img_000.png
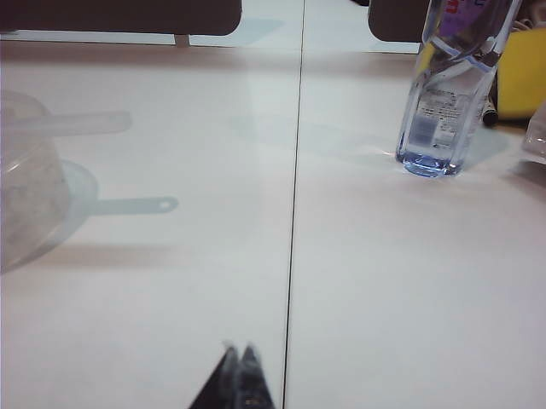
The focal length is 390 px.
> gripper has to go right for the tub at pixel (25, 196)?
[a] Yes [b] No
b
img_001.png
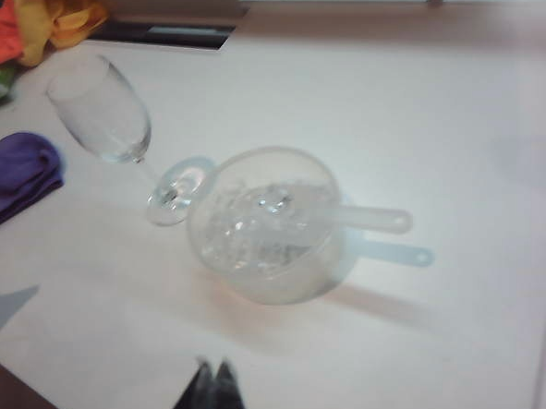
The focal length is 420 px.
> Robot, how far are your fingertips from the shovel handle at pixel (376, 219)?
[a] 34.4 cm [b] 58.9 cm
a
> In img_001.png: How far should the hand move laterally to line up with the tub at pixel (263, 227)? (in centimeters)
right: 1.1 cm
